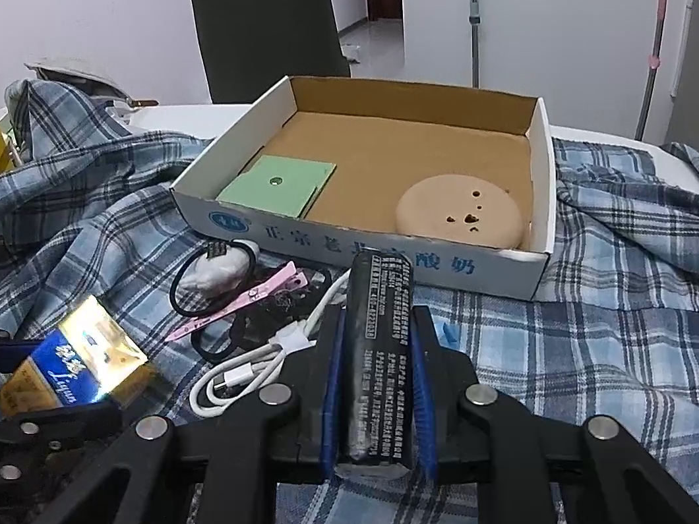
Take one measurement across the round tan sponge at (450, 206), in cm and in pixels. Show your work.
True size ≈ 8.0 cm
Opposite edges: (400, 199), (523, 218)
Apparent size = √((523 - 400)² + (218 - 199)²) = 124 px
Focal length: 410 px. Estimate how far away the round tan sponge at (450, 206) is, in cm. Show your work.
Depth = focal length × true size / apparent size = 410 × 8.0 / 124 = 26.5 cm
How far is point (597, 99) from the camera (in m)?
1.15
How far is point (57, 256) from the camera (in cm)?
23.6
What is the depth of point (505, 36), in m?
1.16
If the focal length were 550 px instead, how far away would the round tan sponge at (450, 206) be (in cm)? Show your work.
Depth = focal length × true size / apparent size = 550 × 8.0 / 124 = 35.5 cm
